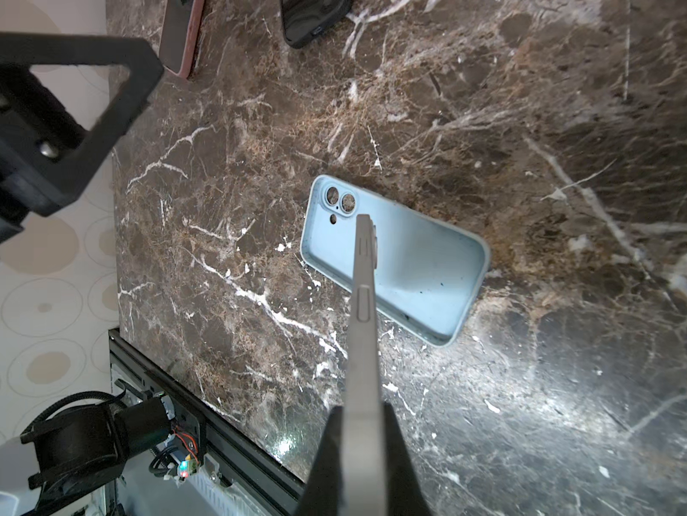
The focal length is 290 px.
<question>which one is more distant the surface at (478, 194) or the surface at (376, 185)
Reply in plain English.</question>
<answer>The surface at (376, 185) is deeper.</answer>
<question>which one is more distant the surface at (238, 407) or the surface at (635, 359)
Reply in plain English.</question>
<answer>The surface at (238, 407) is deeper.</answer>
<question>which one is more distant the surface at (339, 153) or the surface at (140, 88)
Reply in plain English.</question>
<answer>The surface at (339, 153) is deeper.</answer>
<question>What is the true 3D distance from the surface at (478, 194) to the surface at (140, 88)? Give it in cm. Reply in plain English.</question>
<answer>Close to 19.4 centimetres.</answer>
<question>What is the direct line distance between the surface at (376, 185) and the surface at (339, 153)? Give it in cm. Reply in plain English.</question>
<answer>About 4.5 centimetres.</answer>
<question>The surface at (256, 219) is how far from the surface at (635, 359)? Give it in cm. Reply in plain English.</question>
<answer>approx 30.9 centimetres</answer>
